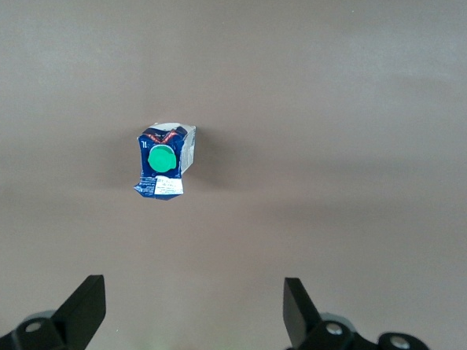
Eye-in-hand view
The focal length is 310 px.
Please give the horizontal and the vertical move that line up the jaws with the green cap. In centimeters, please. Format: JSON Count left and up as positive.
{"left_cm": 5.4, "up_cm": 5.4}
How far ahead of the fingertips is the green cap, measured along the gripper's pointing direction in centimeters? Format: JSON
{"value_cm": 21.6}
